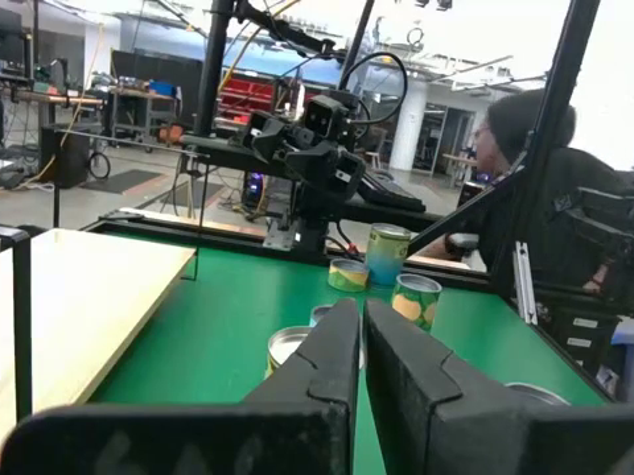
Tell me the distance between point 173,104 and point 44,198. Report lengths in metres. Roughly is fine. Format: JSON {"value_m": 1.65}
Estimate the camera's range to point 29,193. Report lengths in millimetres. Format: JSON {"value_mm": 3754}
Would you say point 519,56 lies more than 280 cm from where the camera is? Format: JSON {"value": true}
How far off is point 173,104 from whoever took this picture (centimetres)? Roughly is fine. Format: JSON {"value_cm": 462}
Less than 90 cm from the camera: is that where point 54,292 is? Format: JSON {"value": true}
